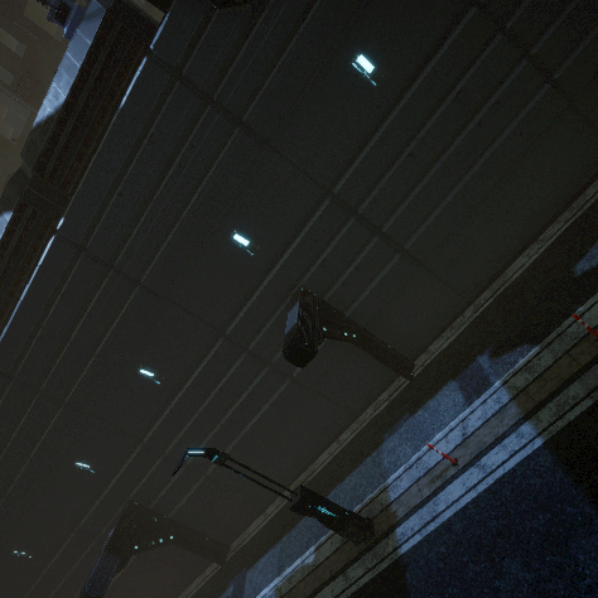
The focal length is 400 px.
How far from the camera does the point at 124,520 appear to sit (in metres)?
16.6

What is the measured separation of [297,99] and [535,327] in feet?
28.9

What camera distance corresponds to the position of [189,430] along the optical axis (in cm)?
1575

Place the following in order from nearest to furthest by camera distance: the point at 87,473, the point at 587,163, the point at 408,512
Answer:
the point at 408,512, the point at 587,163, the point at 87,473

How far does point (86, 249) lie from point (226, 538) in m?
13.8

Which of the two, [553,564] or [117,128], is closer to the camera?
[553,564]

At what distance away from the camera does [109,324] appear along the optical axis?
1410 centimetres

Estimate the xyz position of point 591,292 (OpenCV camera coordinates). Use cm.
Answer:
(700, -17, 920)

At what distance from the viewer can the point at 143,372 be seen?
14.8 meters

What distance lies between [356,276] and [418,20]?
7085 millimetres

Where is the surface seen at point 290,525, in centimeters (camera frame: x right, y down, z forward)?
(-25, 832, 1493)

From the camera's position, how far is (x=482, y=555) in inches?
309

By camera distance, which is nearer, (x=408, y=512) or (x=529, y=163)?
(x=408, y=512)

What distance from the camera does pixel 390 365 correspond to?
13303 mm

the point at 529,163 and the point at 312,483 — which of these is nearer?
the point at 529,163

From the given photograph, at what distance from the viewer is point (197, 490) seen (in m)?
17.0

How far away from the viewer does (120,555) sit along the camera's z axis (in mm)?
15546

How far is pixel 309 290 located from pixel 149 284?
515 centimetres

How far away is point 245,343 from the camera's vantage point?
46.2 ft

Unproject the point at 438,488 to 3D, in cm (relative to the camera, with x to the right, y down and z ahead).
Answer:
(350, 473, 985)

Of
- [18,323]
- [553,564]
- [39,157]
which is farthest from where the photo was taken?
[18,323]

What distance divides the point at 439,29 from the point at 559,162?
509 centimetres

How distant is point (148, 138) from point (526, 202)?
36.8ft
